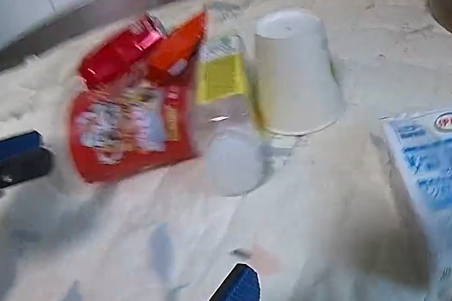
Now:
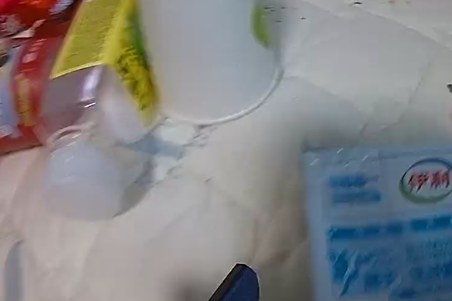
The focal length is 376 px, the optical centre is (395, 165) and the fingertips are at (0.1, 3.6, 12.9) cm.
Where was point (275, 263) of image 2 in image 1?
[367, 194]
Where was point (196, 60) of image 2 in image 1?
[299, 90]
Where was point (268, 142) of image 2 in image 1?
[348, 136]
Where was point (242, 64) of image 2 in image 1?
[325, 94]
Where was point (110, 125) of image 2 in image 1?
[244, 134]
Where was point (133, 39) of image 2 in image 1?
[248, 84]
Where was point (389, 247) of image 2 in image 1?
[435, 152]
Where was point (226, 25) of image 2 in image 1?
[314, 69]
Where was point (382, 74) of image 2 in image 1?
[410, 92]
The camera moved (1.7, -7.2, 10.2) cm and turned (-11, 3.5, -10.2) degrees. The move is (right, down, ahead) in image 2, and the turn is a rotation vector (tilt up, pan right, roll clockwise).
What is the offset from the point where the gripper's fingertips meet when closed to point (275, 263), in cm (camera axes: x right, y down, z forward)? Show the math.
Same point in image 1: (367, 194)
Lens distortion: noticeable, but triangulation still works here
Without the rotation = (367, 194) rotated by (11, -3.5, 10.2) degrees = (345, 114)
Parallax in y = 114 - 263 = -149 px
Pixels from centre = 114 - 165 = -51 px
Depth = (focal length * move down - pixels from centre * move ahead) / parallax = (376 * (-7.2) - (-51) * 10.2) / (-149) = (-2707.2 - (-520.2)) / (-149) = -2187 / (-149) = 14.7 cm
Right of the camera ~ -5.0 cm
Down from the camera ~ 4.1 cm
From the fingertips = (right, down, depth) - fingertips = (-5.0, 4.1, 14.7) - (0.1, 3.6, 12.9) = (-5.1, 0.5, 1.8) cm
Would closing now pinch that exact spot? no
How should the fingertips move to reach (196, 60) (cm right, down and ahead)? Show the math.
Same point in image 1: (299, 90)
Lens distortion: too large to triangulate
Estimated depth ~ 14.5 cm
Right of the camera ~ -8.8 cm
Down from the camera ~ -4.7 cm
From the fingertips = (right, down, depth) - fingertips = (-8.8, -4.7, 14.5) - (0.1, 3.6, 12.9) = (-8.9, -8.3, 1.6) cm
Would closing now pinch that exact spot? no
